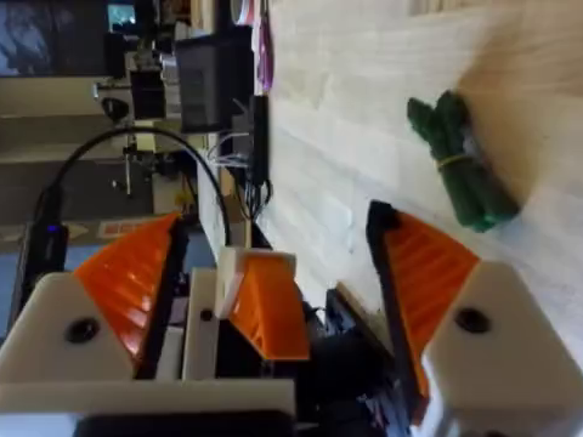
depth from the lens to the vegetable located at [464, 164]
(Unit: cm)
around 29.8 cm
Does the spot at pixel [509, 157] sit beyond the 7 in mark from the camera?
yes
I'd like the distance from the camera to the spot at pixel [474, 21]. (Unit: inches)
around 12.4 in
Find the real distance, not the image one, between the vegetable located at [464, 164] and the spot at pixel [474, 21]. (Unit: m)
around 0.103 m
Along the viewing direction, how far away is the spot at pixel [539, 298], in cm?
around 27.7 cm
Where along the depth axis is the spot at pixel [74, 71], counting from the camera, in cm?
around 495.8 cm
